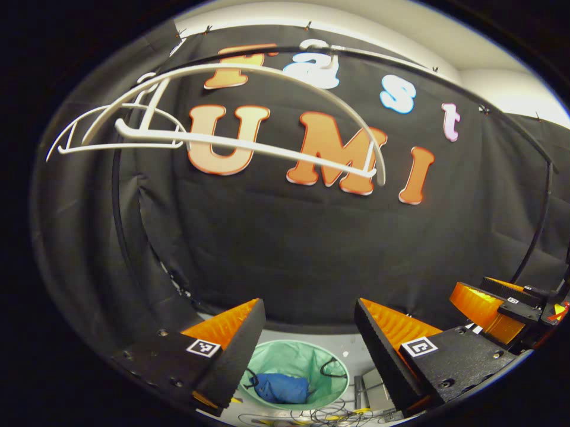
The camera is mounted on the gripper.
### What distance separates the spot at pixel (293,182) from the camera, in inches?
27.7

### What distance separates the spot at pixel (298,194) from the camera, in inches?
28.6

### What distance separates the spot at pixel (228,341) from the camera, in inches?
3.3

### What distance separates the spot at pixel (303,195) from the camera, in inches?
28.6

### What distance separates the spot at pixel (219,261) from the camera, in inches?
34.6

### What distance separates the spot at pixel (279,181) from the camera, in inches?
27.8

